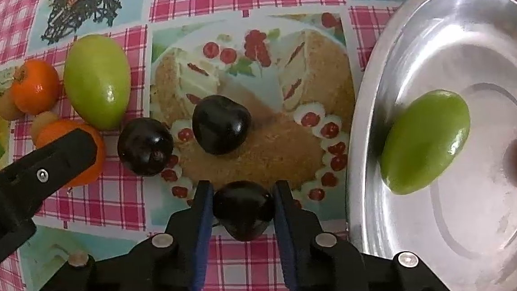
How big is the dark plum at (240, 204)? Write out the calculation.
Physical size ≈ 2.7 cm
Edges: (222, 186), (266, 229)
Size in the image = √((266 − 222)² + (229 − 186)²) = 62 px
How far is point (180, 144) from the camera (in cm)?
14.5
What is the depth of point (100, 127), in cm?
13.5
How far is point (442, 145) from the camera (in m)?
0.097
